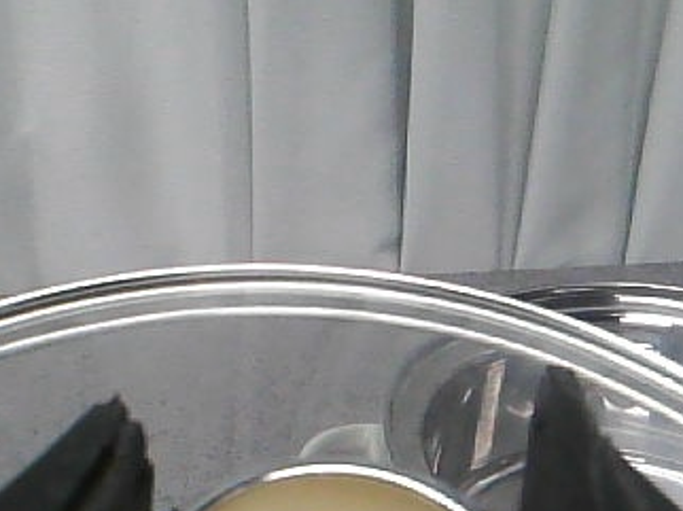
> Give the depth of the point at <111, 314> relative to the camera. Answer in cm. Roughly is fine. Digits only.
21
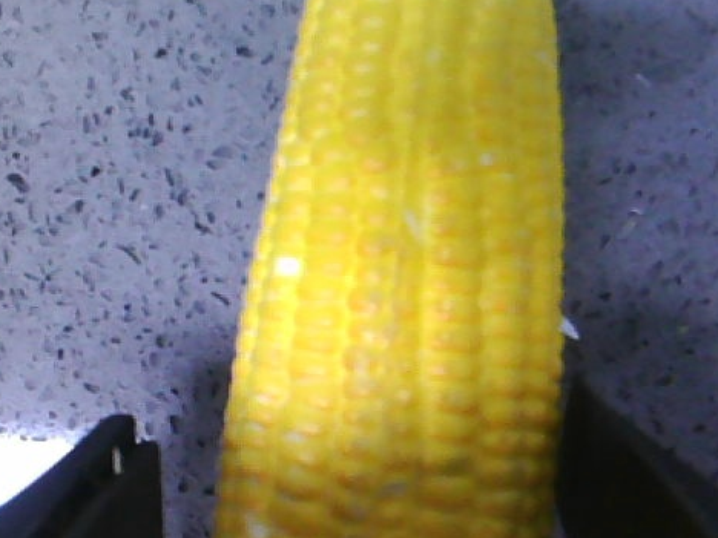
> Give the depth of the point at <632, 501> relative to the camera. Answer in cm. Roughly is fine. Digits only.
9
